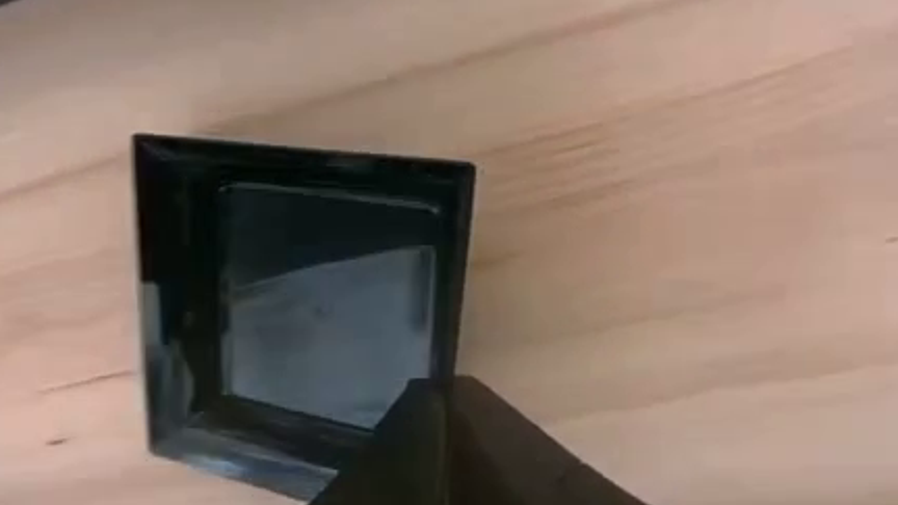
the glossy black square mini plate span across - 5.9cm
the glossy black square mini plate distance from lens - 12.5cm
